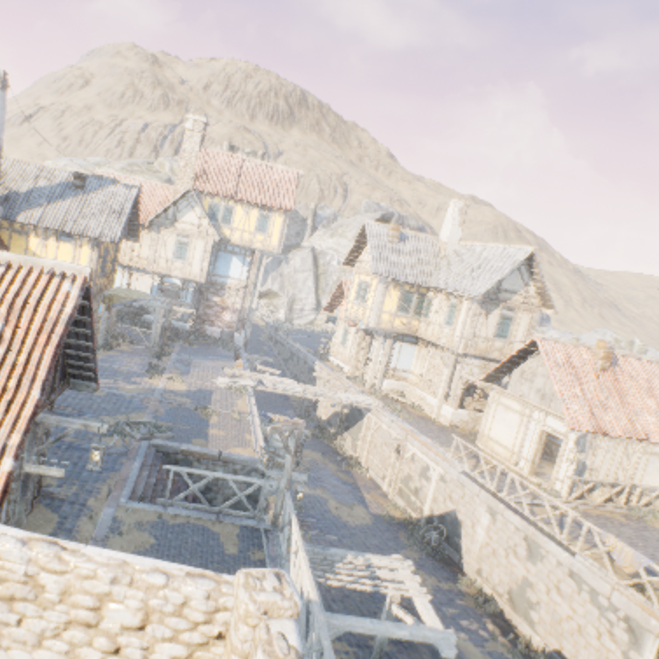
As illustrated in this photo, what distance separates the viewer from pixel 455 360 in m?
31.3

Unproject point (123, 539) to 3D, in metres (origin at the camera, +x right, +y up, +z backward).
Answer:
(-4.71, -4.78, -12.21)

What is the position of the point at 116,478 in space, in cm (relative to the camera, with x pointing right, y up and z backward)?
(-598, -416, -1500)

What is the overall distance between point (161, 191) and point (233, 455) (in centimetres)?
2592

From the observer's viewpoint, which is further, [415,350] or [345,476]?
[415,350]

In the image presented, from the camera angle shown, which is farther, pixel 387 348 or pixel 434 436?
pixel 387 348

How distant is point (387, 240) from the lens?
111 feet

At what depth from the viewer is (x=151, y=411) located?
20960 millimetres

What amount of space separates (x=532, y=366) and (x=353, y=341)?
1530cm

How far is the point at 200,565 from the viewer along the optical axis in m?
12.0

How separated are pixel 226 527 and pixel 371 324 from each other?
803 inches

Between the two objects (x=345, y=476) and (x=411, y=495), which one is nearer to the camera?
(x=411, y=495)

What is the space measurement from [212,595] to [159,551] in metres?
6.45

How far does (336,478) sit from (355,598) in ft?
33.0

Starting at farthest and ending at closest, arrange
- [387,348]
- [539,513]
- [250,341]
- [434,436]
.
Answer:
[250,341], [387,348], [434,436], [539,513]

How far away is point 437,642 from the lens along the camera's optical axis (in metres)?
12.3

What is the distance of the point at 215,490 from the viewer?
62.2 feet

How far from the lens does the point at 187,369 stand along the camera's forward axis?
29.1 meters

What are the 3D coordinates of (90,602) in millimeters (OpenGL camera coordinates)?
(-2919, -3316, -6465)

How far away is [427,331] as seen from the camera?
3317 centimetres

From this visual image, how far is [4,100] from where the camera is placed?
23.6 m

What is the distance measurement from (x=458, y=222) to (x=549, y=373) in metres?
14.1

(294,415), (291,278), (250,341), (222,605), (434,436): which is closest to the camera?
(222,605)
